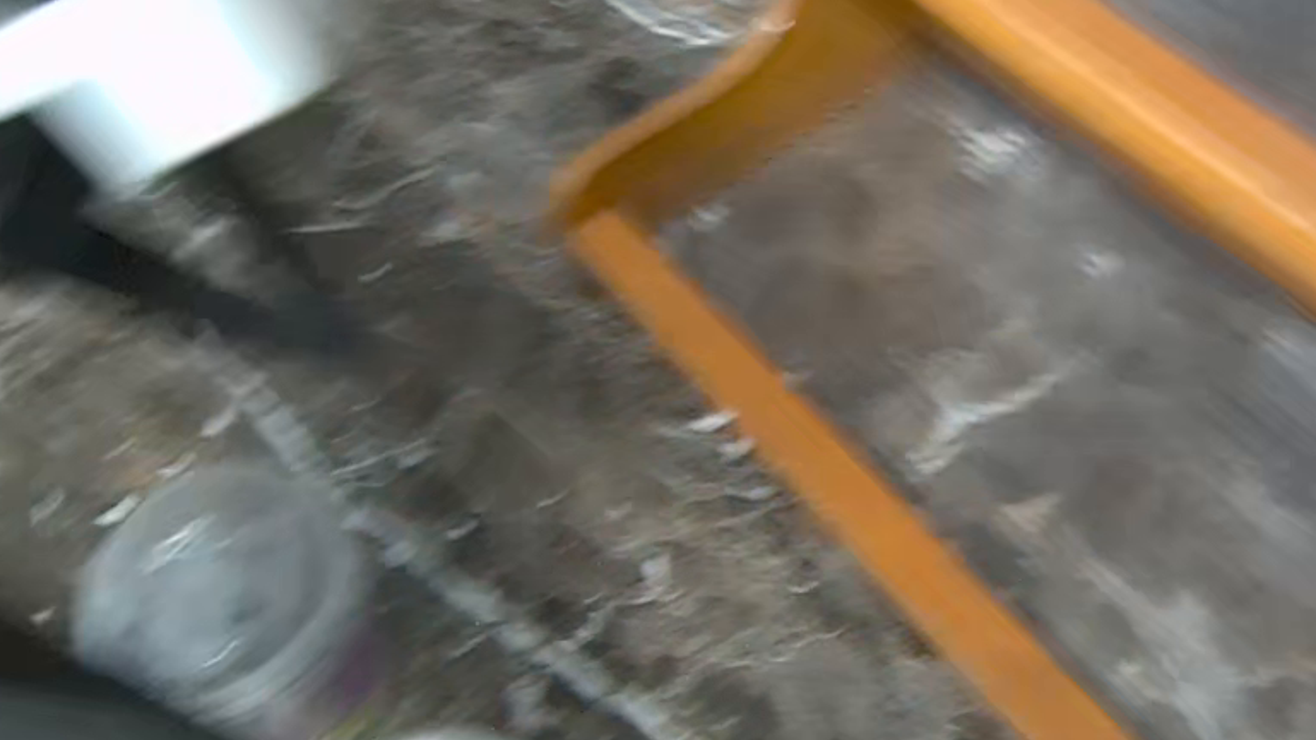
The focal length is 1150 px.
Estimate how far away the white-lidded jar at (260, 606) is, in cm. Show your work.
Physical size ~ 7.7 cm
Endpoints: (113, 530), (378, 668)
Apparent size = sqrt((378 - 113)**2 + (668 - 530)**2) = 299 px
Depth = focal length * physical size / apparent size = 1150 * 7.7 / 299 = 29.6 cm
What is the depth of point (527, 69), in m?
0.478
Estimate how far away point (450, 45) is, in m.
0.490
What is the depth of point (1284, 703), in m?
0.324
